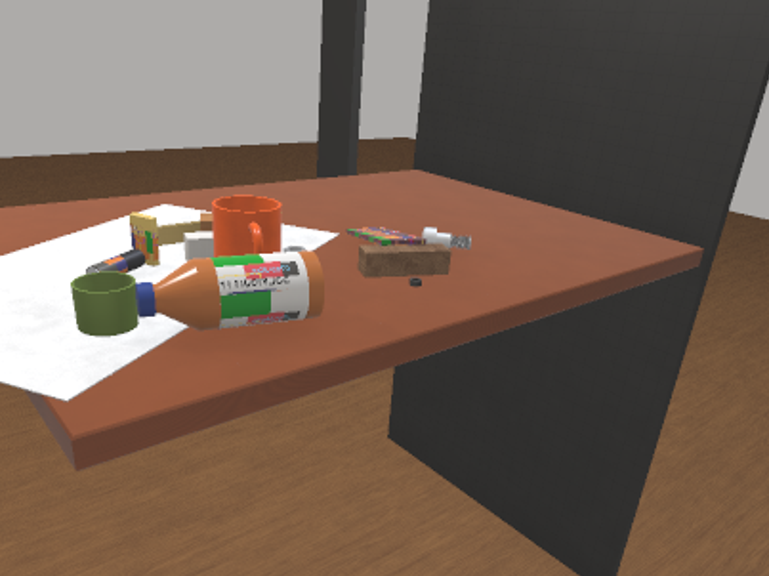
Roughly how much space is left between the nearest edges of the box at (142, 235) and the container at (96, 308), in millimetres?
133mm
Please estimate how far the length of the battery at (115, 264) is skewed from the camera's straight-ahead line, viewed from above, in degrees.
17°
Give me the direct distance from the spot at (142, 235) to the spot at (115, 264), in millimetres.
57mm
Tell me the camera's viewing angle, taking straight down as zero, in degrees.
70°
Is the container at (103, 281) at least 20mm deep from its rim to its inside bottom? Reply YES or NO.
YES
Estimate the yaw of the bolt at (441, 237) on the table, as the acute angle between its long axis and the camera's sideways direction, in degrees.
6°
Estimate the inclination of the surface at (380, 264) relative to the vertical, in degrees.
0°
